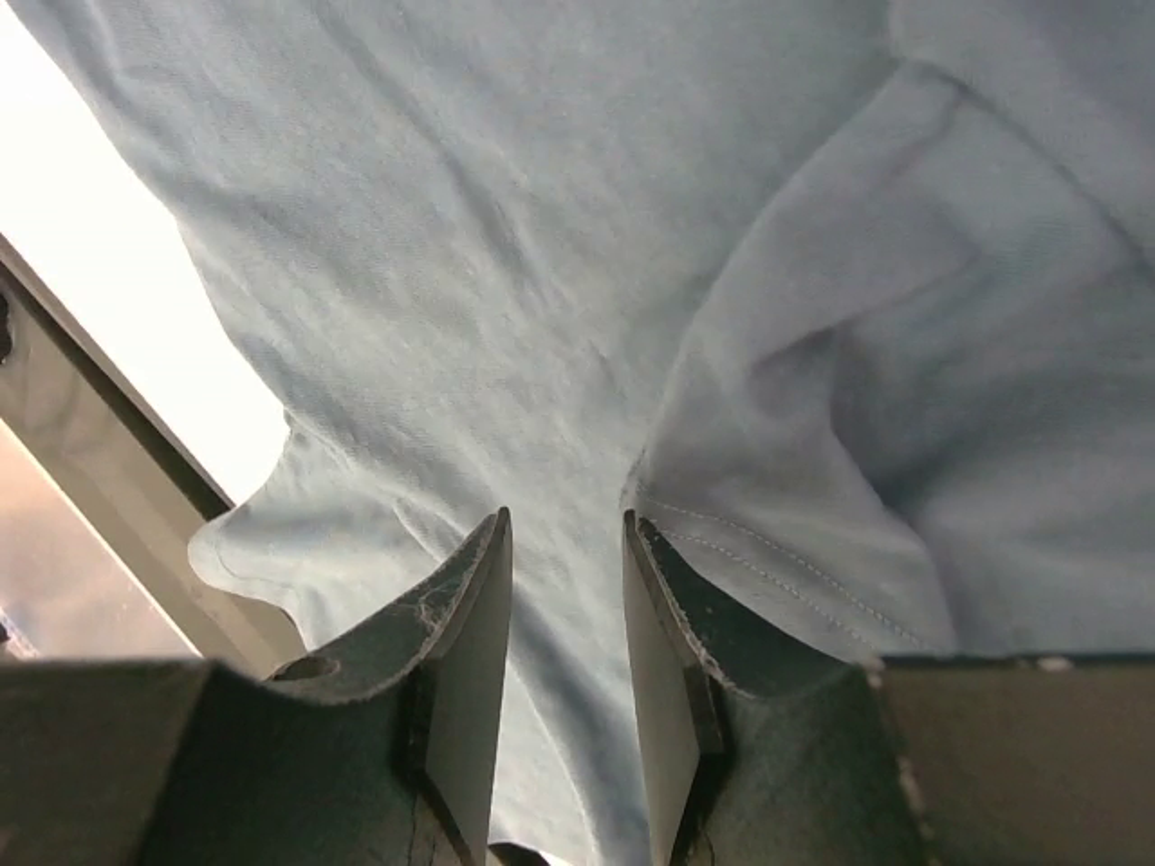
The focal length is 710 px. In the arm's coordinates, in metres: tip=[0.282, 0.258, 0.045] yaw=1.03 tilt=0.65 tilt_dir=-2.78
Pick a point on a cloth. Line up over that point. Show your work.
Cloth: pixel (780, 251)
Going straight down, the gripper lands at: (628, 471)
Error right in the picture ~ 0.032 m
Error up in the picture ~ 0.059 m
Picture right, in the arm's axes = (cos(yaw), sin(yaw)) = (cos(1.03), sin(1.03)) = (0.515, 0.857)
Picture up, in the arm's axes = (-sin(yaw), cos(yaw)) = (-0.857, 0.515)
Move = error right * picture right + error up * picture up = 0.032 * (0.515, 0.857) + 0.059 * (-0.857, 0.515) = (-0.034, 0.058) m
Target = tip + move = (0.282, 0.258) + (-0.034, 0.058) = (0.248, 0.316) m
Distance to move = sqrt((-0.034)**2 + 0.058**2) = 0.067 m
Lined up before moving (within 0.02 m)? 0.067 >= 0.02, so no
